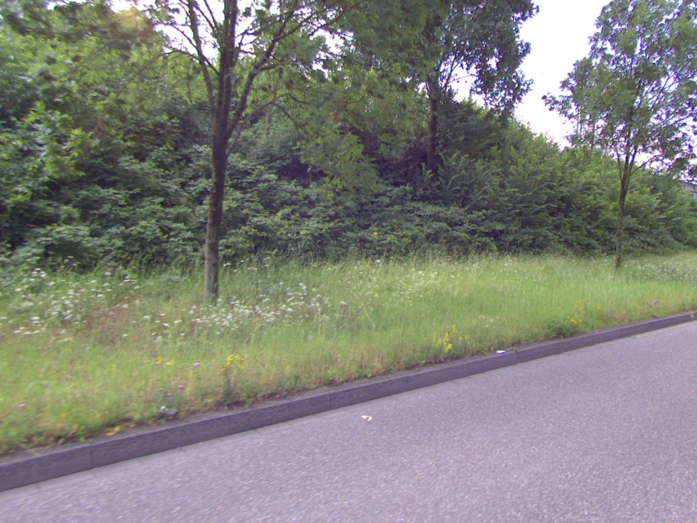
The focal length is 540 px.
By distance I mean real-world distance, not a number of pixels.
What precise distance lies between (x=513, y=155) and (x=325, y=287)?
15.0 m

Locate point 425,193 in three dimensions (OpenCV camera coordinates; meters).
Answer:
(2.69, -2.31, 18.88)

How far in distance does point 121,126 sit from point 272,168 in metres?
4.27

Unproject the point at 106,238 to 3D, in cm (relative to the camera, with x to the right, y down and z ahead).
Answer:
(-457, -43, 1026)

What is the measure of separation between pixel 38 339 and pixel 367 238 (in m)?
9.06

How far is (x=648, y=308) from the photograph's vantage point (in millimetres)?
10013

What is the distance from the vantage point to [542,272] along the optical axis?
1419cm

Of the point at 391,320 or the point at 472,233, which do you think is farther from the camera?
the point at 472,233

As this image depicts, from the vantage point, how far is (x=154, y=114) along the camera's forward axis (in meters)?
15.7

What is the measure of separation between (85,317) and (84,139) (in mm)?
6124

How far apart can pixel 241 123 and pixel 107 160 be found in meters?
8.20

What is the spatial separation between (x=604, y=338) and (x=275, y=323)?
16.4 feet

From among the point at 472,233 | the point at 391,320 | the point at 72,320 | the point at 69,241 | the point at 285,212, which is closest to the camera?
the point at 72,320

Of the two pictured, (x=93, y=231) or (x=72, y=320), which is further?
(x=93, y=231)

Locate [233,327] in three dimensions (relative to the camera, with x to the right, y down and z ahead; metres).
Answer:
(-1.55, 0.85, 7.32)

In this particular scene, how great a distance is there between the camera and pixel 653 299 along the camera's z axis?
10.8 meters

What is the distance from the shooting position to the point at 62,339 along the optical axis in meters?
6.50

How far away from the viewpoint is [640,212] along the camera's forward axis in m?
25.1

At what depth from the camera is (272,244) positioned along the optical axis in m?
13.8

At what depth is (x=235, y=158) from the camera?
1532 centimetres

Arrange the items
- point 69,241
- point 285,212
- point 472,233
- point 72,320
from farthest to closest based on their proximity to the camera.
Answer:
point 472,233 → point 285,212 → point 69,241 → point 72,320

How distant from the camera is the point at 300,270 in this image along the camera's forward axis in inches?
459

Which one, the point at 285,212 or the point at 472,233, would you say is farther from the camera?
the point at 472,233
